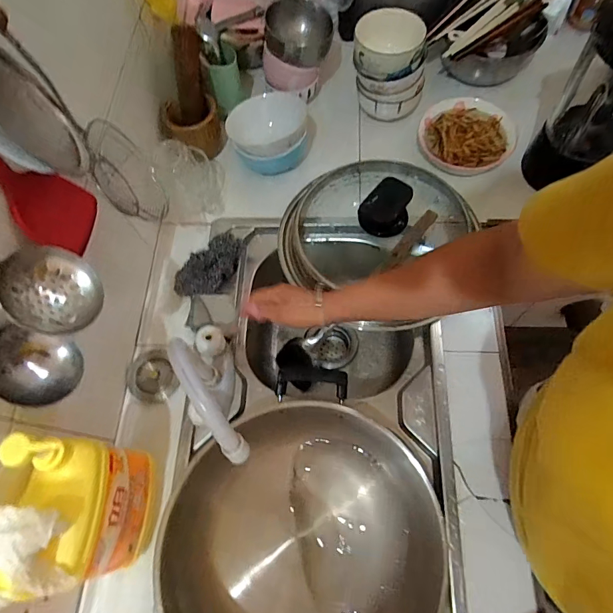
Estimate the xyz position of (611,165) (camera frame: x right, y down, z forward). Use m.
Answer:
(0.213, -0.098, 0.282)

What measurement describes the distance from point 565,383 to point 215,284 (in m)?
0.513

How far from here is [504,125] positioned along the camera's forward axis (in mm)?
741

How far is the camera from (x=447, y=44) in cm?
78.8

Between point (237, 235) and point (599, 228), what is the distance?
560 millimetres

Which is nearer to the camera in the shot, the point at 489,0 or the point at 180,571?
the point at 180,571

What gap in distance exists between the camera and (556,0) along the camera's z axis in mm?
865

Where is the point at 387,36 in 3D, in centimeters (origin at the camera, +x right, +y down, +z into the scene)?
(14.6, -47.9, 74.4)

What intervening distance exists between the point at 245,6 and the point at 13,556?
991mm

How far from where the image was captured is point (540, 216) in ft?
1.048

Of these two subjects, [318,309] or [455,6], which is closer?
[318,309]

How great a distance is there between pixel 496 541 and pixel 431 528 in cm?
9.0

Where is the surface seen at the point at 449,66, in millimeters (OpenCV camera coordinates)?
(282, -471, 814)

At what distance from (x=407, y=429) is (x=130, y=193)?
54.0cm

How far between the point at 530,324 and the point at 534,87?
564 millimetres

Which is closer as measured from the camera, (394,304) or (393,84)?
(394,304)

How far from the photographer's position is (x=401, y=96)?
2.473 feet

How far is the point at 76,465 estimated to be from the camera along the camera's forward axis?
42.1 centimetres

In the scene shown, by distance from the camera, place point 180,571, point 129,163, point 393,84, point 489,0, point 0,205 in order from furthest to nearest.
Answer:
point 489,0
point 393,84
point 129,163
point 180,571
point 0,205

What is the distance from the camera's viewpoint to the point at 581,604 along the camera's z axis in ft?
0.917

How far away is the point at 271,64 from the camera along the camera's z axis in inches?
30.14

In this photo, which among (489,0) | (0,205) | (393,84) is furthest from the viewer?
(489,0)

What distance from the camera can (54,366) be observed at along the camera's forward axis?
1.373 feet
